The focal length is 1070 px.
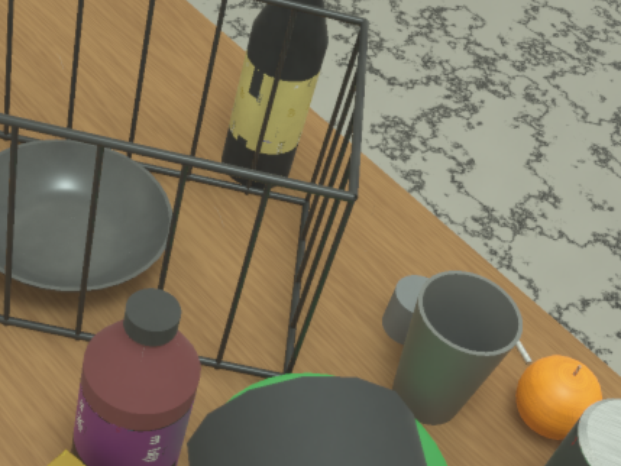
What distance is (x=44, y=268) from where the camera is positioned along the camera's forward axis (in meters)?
0.783

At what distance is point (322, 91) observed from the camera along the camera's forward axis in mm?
2401

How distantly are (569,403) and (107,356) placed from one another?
33.9cm

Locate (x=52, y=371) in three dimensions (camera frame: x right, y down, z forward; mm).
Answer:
(-176, 94, 728)

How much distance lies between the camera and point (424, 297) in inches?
29.07

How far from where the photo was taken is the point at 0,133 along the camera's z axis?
2.840 feet

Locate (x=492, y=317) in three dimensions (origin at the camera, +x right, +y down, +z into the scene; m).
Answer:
(0.128, 0.059, 0.753)

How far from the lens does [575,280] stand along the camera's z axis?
2.167 m

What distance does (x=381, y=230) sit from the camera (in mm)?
901

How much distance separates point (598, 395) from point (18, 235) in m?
0.440

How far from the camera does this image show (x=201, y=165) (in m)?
0.626

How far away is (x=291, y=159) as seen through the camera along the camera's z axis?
0.899 meters

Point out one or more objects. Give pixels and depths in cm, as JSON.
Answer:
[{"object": "bottle", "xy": [296, 62], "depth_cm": 81.0}, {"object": "bowl", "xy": [64, 216], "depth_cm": 82.4}]

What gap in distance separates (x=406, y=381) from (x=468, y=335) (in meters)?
0.059
